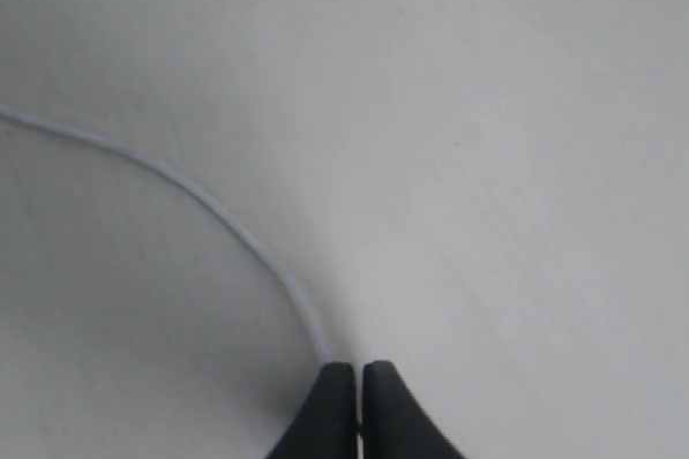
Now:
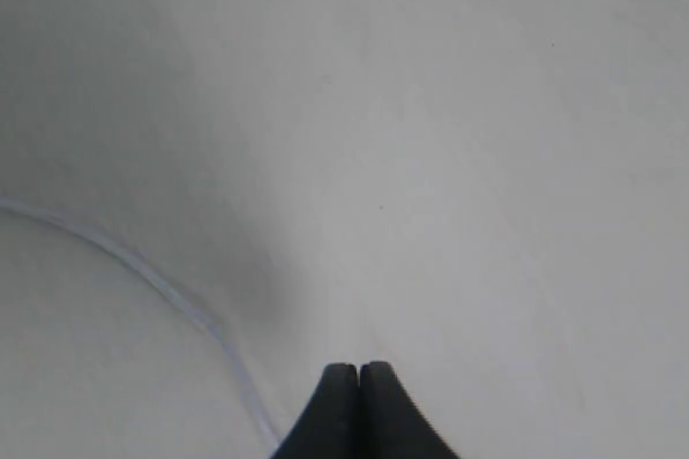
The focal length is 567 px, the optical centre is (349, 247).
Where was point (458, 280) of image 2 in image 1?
[542, 215]
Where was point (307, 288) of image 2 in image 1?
[382, 219]
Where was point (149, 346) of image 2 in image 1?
[220, 274]
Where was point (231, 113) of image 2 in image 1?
[299, 30]
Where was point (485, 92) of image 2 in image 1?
[570, 12]
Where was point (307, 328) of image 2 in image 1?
[383, 260]
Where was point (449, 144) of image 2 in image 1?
[531, 68]
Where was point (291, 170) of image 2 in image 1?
[363, 92]
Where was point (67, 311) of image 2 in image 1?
[136, 235]
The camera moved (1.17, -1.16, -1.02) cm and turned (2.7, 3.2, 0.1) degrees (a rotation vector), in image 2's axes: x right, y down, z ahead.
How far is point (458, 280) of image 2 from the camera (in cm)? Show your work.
Same point in image 1: (542, 215)
Lens distortion: small
Without the rotation = (542, 215) rotated by (-2.7, -3.2, -0.1) degrees = (507, 242)
Disparity in x = 507 - 458 = 49 px
Pixels from centre = 507 - 349 = 158 px
Depth = (focal length * move right - pixels from centre * move ahead) / disparity = (567 * 1.17 - 158 * (-1.02)) / 49 = (663.39 - (-161.16)) / 49 = 824.55 / 49 = 16.8 cm
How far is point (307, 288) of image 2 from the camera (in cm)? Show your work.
Same point in image 1: (382, 219)
Lens distortion: small
Without the rotation = (382, 219) rotated by (-2.7, -3.2, -0.1) degrees = (350, 246)
Disparity in x = 350 - 307 = 43 px
Pixels from centre = 350 - 349 = 1 px
Depth = (focal length * move right - pixels from centre * move ahead) / disparity = (567 * 1.17 - 1 * (-1.02)) / 43 = (663.39 - (-1.02)) / 43 = 664.41 / 43 = 15.5 cm
